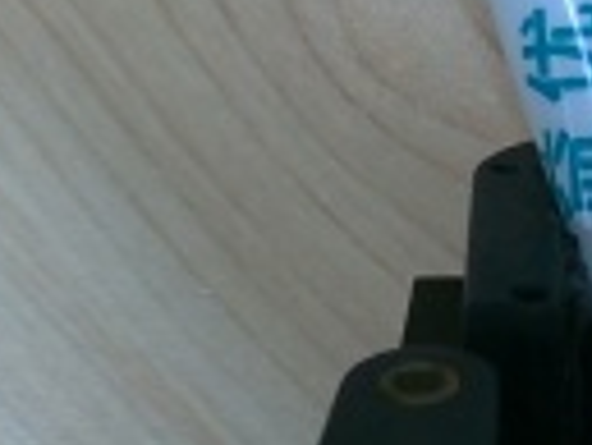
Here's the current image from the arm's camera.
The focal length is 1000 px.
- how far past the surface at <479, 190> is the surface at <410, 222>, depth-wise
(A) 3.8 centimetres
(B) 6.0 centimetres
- A
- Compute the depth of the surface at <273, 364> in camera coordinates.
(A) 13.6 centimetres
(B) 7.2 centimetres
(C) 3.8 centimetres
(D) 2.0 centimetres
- A
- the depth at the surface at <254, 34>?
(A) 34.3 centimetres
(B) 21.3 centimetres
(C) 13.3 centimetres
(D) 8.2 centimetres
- C
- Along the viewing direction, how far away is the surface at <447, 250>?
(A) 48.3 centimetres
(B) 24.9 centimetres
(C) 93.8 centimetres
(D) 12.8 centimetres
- D
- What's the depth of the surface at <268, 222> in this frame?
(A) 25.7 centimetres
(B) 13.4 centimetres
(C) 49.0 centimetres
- B
